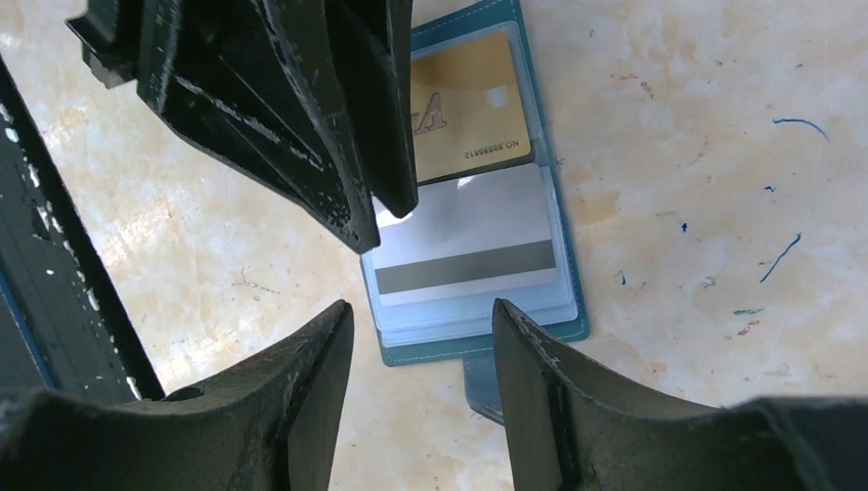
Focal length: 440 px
**Hey, the gripper's getting a bit close to the tan-gold credit card at 473,110 — which way should it scoot sideways to back off?**
left

**Does the gripper lie to the right of the card holder at 569,268 in the frame?**
no

**Should the tan-gold credit card at 473,110 go down or up in the frame in order to reach the card holder at 569,268?**
down

